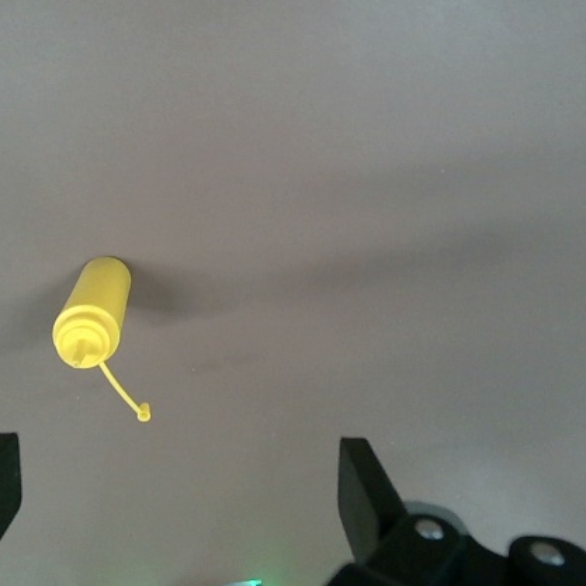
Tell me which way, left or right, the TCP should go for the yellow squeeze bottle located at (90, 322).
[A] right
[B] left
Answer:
[B]
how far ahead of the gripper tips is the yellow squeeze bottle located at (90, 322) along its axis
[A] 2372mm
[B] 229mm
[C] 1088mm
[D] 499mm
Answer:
[B]
